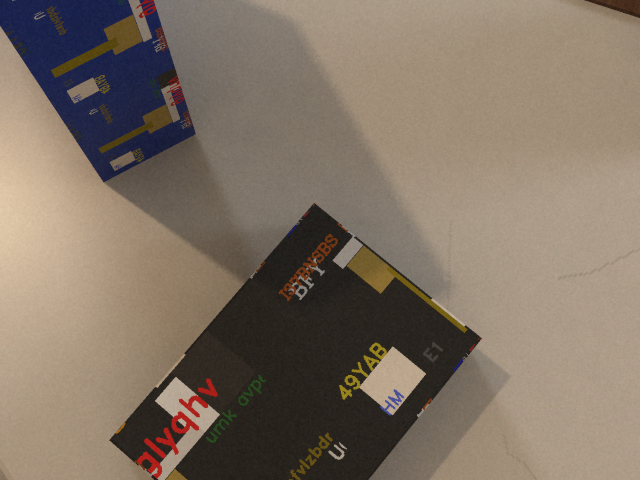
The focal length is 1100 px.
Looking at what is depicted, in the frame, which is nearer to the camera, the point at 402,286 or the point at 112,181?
the point at 402,286

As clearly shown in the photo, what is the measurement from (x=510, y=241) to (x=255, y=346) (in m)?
0.091

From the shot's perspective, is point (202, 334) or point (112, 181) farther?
point (112, 181)

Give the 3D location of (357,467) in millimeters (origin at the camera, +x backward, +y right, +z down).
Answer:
(-308, 10, 64)

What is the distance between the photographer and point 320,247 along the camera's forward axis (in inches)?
12.69

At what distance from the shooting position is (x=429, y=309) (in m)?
0.319

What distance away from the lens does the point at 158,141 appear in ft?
1.131

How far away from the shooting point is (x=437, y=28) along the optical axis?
366mm

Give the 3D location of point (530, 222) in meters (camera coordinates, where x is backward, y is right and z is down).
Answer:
(-0.351, 0.067, -0.006)

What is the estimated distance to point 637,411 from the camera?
1.109ft

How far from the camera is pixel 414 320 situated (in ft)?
1.042

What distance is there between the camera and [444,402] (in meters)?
0.338

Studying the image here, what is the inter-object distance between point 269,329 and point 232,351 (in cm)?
1.2

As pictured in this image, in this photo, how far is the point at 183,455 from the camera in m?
0.309

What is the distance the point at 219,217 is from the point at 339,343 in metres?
0.063

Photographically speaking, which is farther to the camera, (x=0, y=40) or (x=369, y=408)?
(x=0, y=40)

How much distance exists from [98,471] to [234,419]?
2.03 inches
